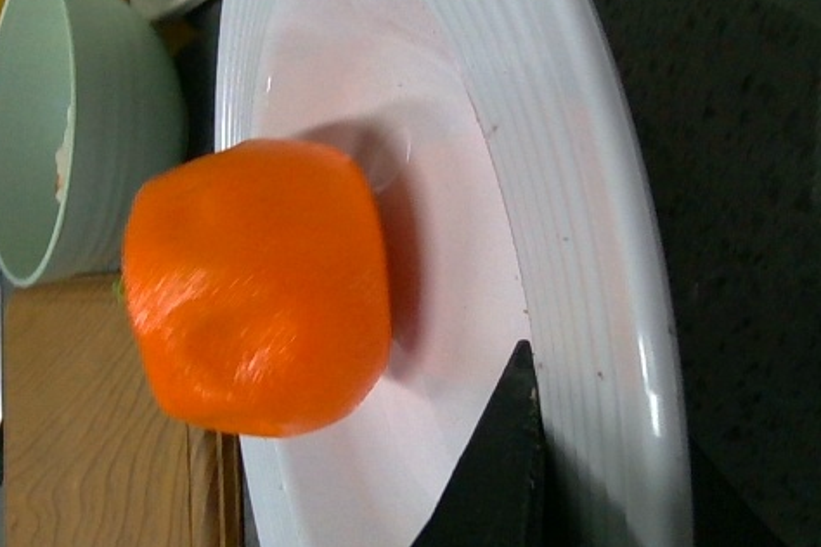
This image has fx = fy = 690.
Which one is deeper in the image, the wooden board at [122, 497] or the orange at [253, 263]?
The wooden board
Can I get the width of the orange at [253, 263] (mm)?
56 mm
